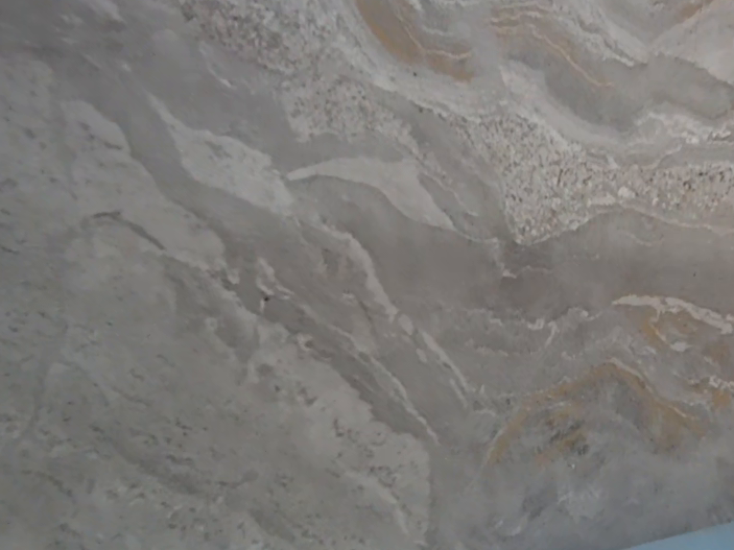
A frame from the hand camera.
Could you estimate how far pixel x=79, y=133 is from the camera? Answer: 16.7 cm
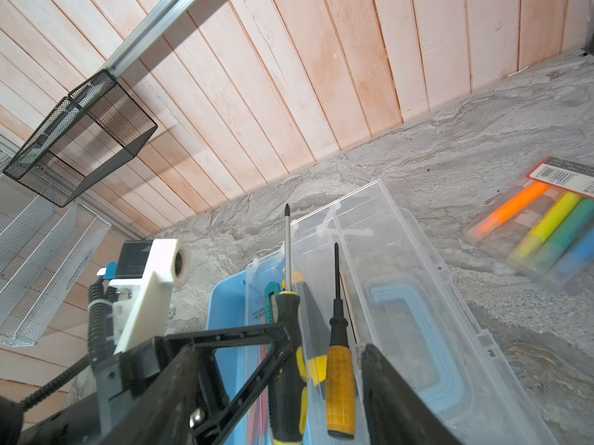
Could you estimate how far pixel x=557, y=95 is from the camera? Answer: 39.1 cm
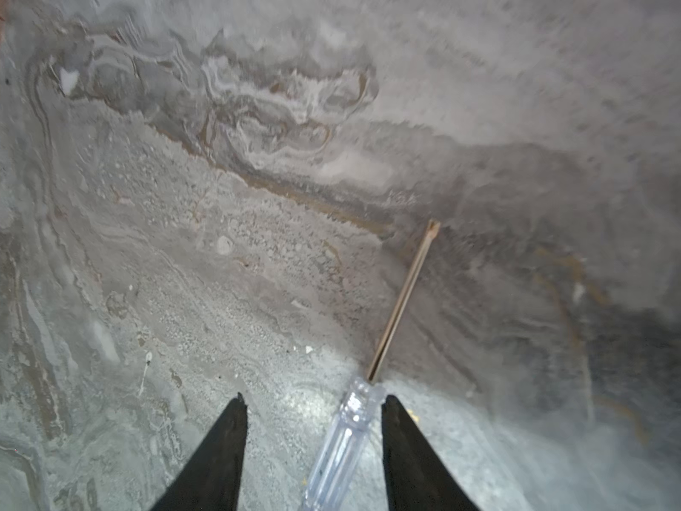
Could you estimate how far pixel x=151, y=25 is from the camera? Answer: 16.7 cm
